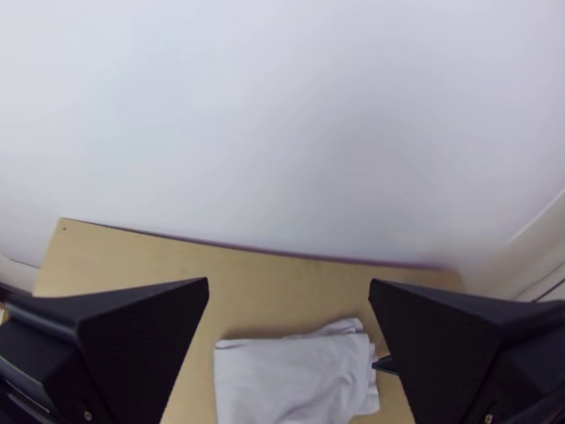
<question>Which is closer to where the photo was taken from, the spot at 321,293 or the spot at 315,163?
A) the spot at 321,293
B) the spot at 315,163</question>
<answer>B</answer>
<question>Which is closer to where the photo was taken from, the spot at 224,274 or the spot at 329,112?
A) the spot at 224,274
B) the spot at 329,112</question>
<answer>B</answer>
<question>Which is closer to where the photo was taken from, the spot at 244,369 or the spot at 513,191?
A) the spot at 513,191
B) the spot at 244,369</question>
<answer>B</answer>
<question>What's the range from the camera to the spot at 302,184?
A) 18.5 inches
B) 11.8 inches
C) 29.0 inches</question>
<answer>A</answer>
